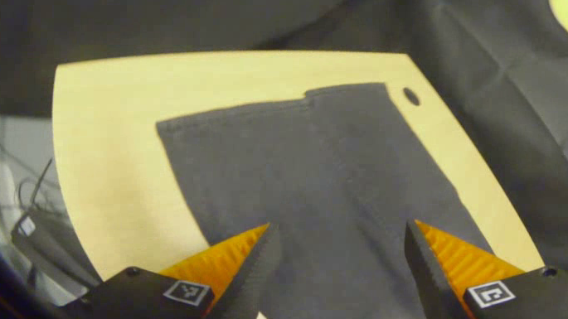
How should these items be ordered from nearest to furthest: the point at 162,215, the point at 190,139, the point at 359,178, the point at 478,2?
the point at 162,215 < the point at 190,139 < the point at 359,178 < the point at 478,2

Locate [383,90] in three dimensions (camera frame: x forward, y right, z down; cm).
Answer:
(50.1, 20.4, -15.9)

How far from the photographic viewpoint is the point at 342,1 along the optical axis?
0.97m

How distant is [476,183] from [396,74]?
35.9 centimetres

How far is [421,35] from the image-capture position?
2.660 ft

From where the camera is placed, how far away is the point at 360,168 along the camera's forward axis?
372 mm

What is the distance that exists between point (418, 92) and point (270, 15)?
73.4cm

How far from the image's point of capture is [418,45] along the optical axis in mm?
835

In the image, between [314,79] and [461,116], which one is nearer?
[314,79]

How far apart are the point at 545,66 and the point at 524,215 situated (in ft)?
1.89

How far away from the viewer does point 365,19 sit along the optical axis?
1.01 metres

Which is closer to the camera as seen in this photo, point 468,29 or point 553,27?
point 553,27

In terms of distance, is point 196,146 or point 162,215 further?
point 196,146

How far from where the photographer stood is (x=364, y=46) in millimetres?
1053

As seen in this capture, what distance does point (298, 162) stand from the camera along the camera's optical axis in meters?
0.34

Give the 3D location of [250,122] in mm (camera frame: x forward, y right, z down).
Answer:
(333, -43, -52)

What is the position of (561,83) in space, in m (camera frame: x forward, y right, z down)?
(0.429, 0.819, -0.211)

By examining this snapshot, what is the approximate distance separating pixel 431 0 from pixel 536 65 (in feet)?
1.68

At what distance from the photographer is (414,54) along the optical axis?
2.813 ft

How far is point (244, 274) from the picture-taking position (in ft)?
0.36

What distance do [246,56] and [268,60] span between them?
38 mm

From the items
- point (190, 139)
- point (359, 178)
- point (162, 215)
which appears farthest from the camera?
point (359, 178)

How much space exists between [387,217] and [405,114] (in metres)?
0.27
